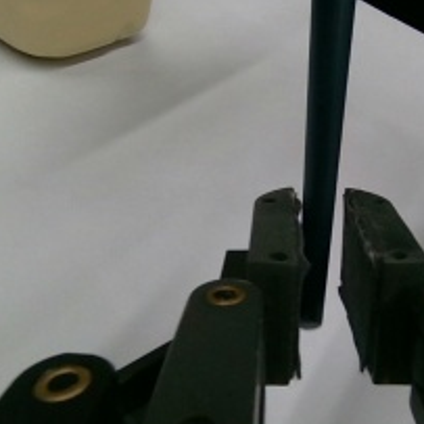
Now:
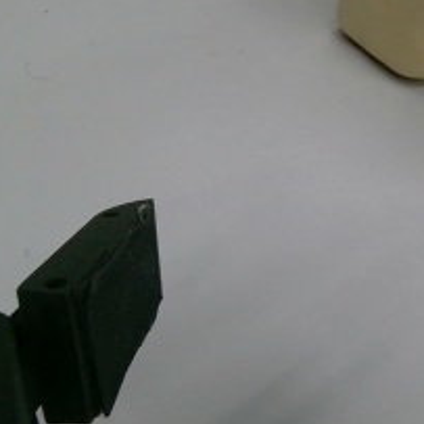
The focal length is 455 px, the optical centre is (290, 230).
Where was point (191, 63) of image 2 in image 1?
out of view
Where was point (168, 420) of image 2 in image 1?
out of view
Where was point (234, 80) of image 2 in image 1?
out of view
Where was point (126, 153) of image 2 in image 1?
out of view
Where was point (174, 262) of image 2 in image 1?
out of view
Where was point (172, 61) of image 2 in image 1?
out of view
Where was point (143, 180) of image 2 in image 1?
out of view
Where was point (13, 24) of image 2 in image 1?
out of view
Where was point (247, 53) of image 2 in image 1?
out of view
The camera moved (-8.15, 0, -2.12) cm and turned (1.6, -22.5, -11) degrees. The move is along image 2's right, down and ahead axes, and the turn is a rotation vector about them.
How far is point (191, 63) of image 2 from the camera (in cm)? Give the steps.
Same point in image 1: out of view, so can't triangulate
Estimated depth ≈ 24.9 cm
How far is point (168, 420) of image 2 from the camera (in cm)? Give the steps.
Same point in image 1: out of view, so can't triangulate
Estimated depth ≈ 13.3 cm
